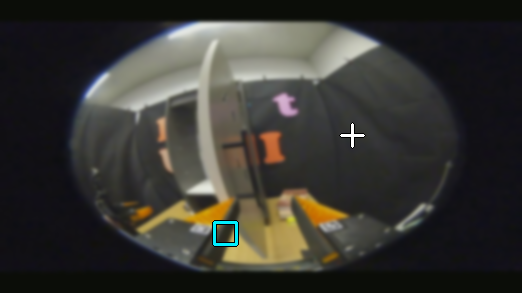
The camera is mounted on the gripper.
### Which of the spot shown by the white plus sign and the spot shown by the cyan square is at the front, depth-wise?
spot shown by the cyan square

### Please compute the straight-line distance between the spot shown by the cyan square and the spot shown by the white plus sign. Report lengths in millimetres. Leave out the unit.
1036

